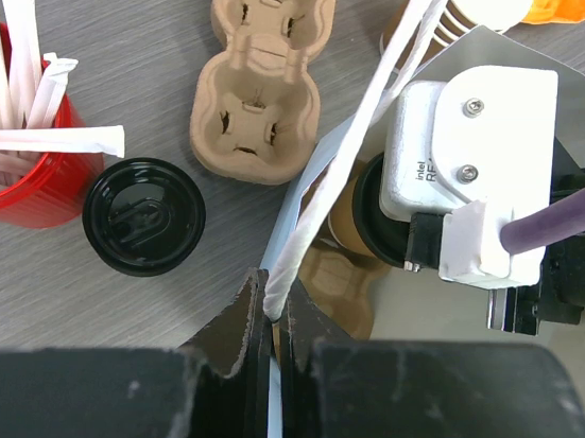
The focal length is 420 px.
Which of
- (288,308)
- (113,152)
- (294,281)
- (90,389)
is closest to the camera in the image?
(90,389)

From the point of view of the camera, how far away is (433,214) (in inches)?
4.93

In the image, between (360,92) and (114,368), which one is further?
(360,92)

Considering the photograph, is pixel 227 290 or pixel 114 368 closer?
pixel 114 368

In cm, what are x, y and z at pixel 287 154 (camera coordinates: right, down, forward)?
(-0.5, -5.7, 37.2)

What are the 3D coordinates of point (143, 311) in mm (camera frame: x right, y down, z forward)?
(-133, 82, 367)

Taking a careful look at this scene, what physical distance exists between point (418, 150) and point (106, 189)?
0.256 m

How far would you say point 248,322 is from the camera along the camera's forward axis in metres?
0.093

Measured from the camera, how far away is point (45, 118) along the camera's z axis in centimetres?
21.9

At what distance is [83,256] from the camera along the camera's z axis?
14.04 inches

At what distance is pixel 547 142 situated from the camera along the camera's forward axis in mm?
117

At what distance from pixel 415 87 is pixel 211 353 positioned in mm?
100

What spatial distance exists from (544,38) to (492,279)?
1.825 feet

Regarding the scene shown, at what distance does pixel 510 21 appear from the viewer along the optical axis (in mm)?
347

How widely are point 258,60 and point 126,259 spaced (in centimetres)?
19.3

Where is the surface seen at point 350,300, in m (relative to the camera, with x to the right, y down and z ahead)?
(0.053, 0.074, 0.378)

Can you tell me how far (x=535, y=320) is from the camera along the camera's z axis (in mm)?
155

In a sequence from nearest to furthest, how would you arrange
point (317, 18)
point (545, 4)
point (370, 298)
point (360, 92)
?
1. point (317, 18)
2. point (370, 298)
3. point (360, 92)
4. point (545, 4)

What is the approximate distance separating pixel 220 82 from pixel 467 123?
27.0 cm

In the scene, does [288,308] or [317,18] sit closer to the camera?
[288,308]

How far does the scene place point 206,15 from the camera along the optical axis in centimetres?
40.7

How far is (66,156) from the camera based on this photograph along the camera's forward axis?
0.805 feet

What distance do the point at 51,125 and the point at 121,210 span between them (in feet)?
0.347
